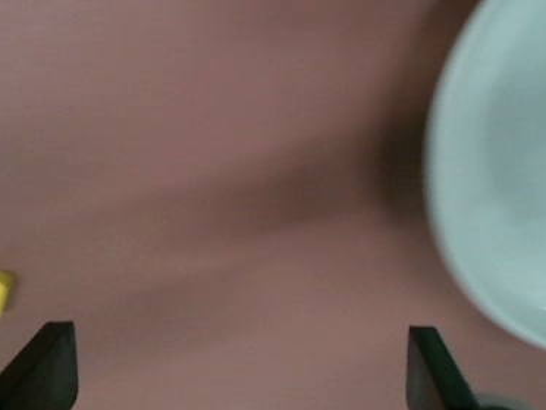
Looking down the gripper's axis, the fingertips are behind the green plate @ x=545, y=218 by 8 centimeters.
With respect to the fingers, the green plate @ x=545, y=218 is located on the right.
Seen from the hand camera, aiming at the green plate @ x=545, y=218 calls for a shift up.
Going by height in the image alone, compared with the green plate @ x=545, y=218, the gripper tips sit lower.
